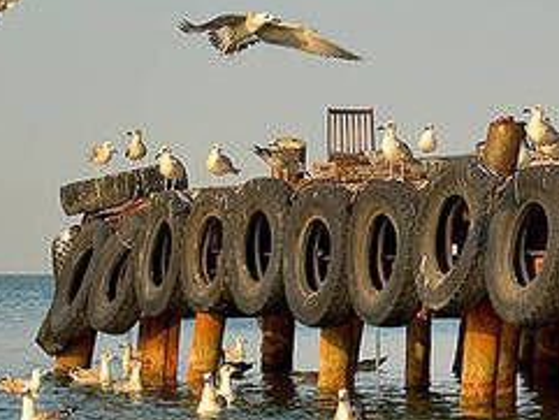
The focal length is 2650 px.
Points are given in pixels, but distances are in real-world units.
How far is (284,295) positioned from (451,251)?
505cm

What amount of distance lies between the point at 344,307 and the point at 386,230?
1.62m

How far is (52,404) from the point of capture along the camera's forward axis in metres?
53.3

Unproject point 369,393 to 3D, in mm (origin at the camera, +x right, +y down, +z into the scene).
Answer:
(1878, 3804, 55221)

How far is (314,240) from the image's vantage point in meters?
50.3

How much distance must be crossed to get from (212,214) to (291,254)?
11.3ft

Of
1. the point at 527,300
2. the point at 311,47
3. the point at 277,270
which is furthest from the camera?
the point at 277,270

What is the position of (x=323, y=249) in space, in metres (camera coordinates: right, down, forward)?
(0.85, 0.76, 51.23)

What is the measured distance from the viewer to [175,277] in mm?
53708

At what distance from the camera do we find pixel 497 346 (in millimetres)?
46183

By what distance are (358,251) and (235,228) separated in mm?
4402

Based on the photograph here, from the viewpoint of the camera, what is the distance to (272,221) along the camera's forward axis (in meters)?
51.0

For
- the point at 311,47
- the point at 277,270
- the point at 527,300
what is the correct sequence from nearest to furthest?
the point at 311,47 → the point at 527,300 → the point at 277,270

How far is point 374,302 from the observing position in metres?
47.1

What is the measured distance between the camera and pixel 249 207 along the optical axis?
170 feet

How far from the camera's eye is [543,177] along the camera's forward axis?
43.8 metres

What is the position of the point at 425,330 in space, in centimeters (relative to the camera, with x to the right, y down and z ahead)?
(291, 240, 5290)

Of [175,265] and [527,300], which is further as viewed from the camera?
[175,265]

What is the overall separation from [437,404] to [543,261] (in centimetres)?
805

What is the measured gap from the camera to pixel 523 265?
1734 inches

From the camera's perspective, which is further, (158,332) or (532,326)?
(158,332)

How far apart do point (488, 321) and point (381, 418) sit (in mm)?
2832
